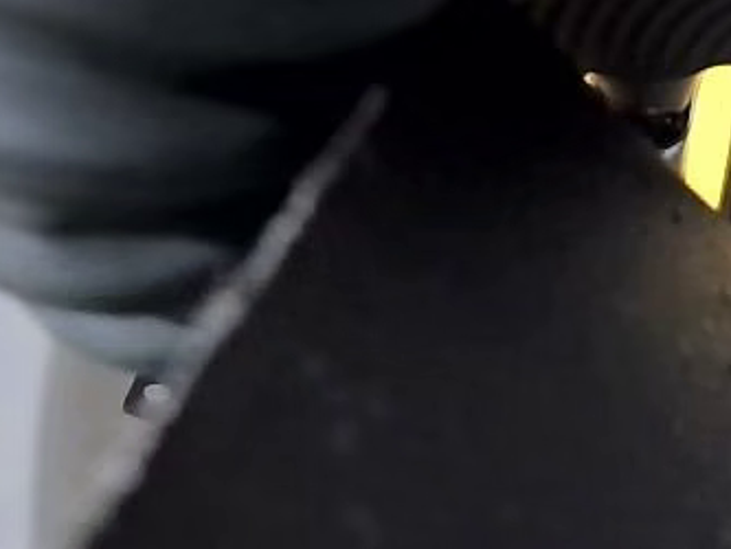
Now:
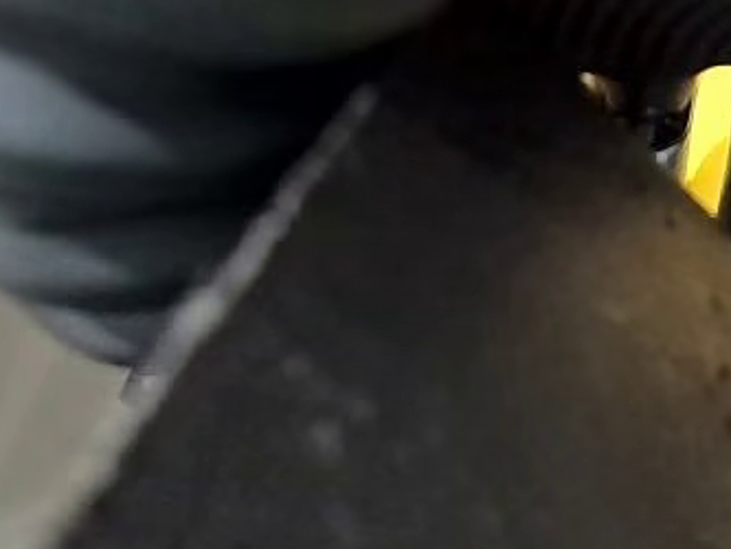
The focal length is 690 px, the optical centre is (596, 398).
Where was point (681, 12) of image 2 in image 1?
on the gripper
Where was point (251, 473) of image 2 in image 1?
on the gripper
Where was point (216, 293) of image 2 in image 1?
on the gripper
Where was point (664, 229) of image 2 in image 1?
on the gripper
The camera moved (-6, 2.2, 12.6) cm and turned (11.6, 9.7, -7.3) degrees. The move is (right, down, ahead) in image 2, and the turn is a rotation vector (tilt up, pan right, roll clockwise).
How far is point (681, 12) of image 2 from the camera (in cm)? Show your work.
In image 1: it moves with the camera, so can't triangulate
Estimated depth ≈ 7.0 cm
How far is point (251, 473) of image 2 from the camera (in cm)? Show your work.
In image 1: it moves with the camera, so can't triangulate
Estimated depth ≈ 3.8 cm
